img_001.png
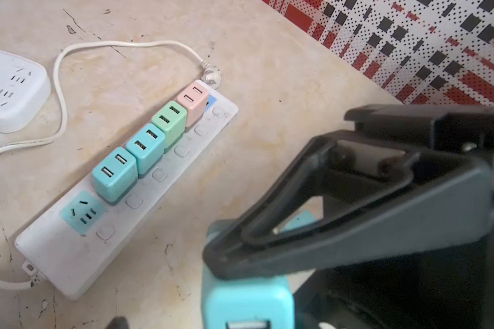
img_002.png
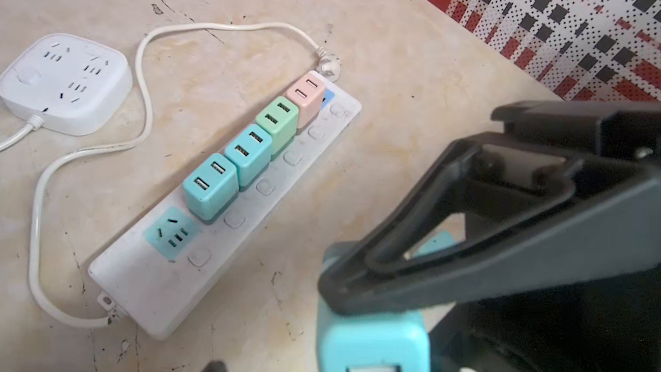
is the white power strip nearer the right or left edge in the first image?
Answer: left
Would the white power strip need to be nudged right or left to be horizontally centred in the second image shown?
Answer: right
